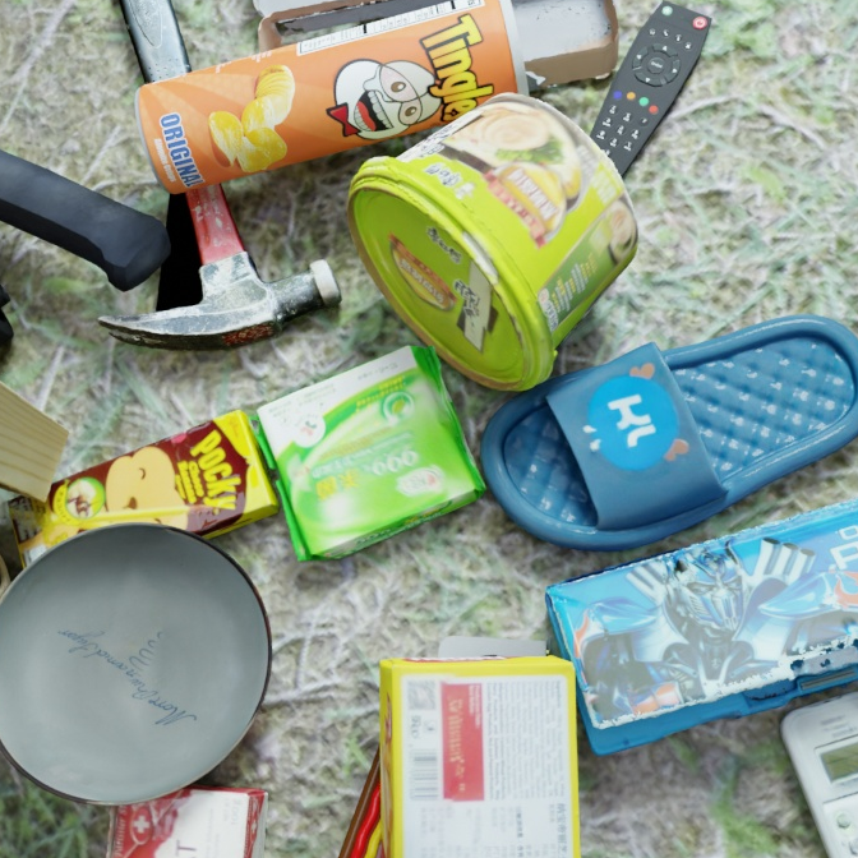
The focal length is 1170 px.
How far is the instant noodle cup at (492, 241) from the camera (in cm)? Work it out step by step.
Endpoints: (355, 174), (552, 371)
Physical size ≈ 14.8 cm
Size in the image = √((552 − 355)² + (371 − 174)²) = 279 px
Depth = focal length × physical size / size in the image = 1170 × 14.8 / 279 = 62.1 cm
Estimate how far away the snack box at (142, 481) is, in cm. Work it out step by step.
Endpoints: (19, 555), (264, 459)
Physical size ≈ 15.1 cm
Size in the image = √((264 − 19)² + (555 − 459)²) = 263 px
Depth = focal length × physical size / size in the image = 1170 × 15.1 / 263 = 67.2 cm
